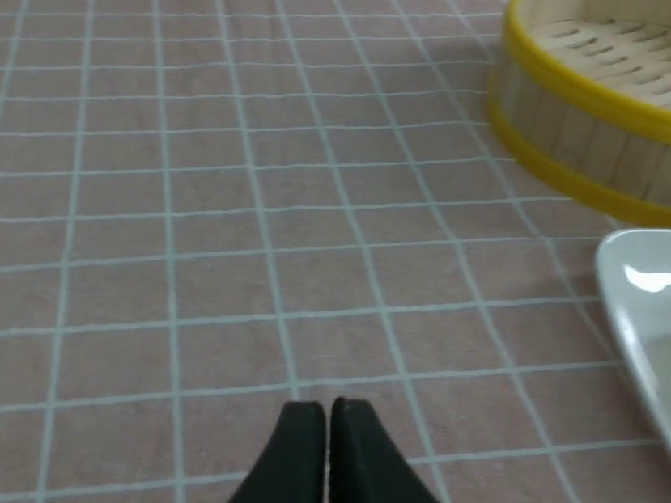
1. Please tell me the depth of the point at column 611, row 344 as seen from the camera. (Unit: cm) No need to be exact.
around 34 centimetres
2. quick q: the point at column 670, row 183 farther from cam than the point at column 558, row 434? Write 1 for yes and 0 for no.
1
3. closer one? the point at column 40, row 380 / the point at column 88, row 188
the point at column 40, row 380
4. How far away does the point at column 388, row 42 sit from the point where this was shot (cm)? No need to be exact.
around 55 centimetres
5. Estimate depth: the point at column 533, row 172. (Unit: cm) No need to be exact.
around 44 centimetres
